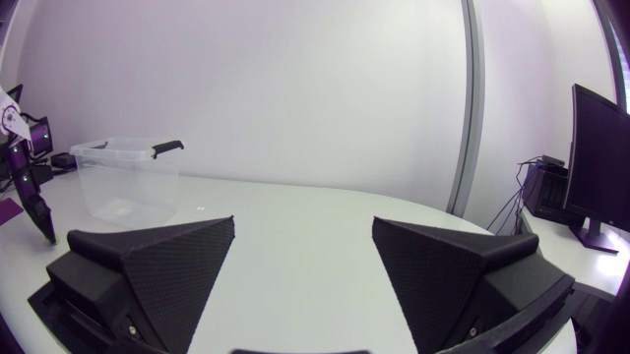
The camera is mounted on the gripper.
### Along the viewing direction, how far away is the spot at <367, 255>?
Maybe 41.4 centimetres.

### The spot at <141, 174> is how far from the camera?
34.9 centimetres, roughly.

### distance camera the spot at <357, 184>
Estimated at 83.2 centimetres.

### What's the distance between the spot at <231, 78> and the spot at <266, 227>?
52.9 centimetres

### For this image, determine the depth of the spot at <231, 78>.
I'd estimate 71.6 centimetres.

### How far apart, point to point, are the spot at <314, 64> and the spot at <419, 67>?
roughly 41.5 centimetres

